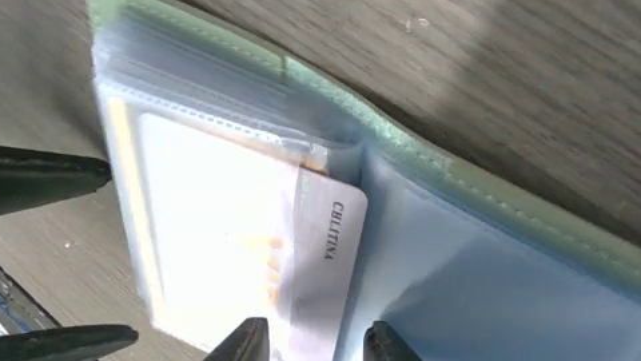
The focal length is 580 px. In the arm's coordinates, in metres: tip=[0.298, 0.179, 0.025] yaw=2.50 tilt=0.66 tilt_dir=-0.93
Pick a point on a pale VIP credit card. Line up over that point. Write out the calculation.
Pale VIP credit card: pixel (326, 269)
Spot straight below the gripper: (313, 329)
Error right in the image ≈ 0.005 m
Error up in the image ≈ 0.022 m
Image right, in the arm's axes = (cos(yaw), sin(yaw)) = (cos(2.50), sin(2.50)) = (-0.801, 0.598)
Image up, in the arm's axes = (-sin(yaw), cos(yaw)) = (-0.598, -0.801)
Move = error right · image right + error up · image up = 0.005 · (-0.801, 0.598) + 0.022 · (-0.598, -0.801) = (-0.017, -0.015) m
New position = tip + move = (0.298, 0.179) + (-0.017, -0.015) = (0.281, 0.164) m
Distance to move = √((-0.017)² + (-0.015)²) = 0.023 m
Already lined up (within 0.02 m)? 0.023 ≥ 0.02, so no
